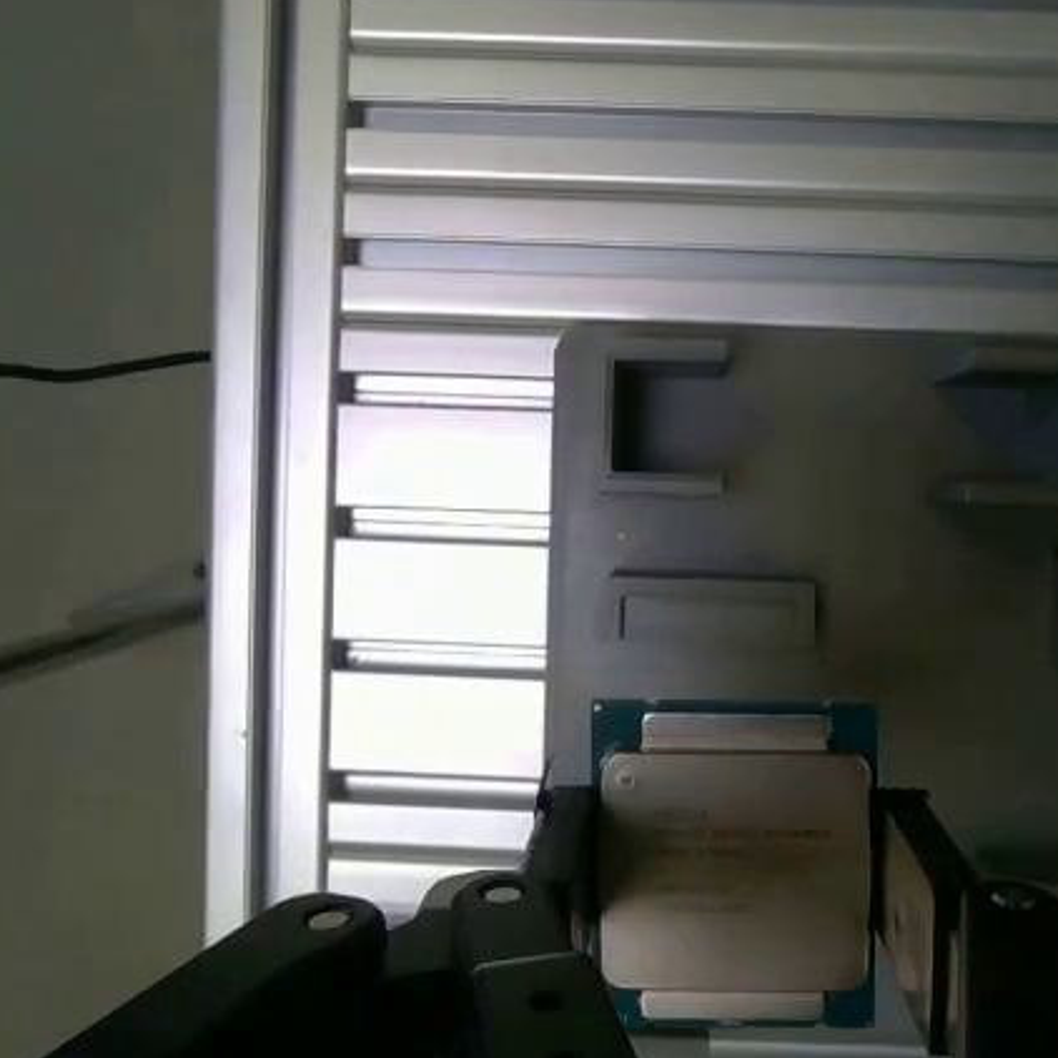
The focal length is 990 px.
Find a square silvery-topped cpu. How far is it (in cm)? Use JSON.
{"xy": [735, 803], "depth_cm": 15.4}
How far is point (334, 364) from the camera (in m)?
0.291
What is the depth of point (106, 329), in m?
1.113
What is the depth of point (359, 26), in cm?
28.7
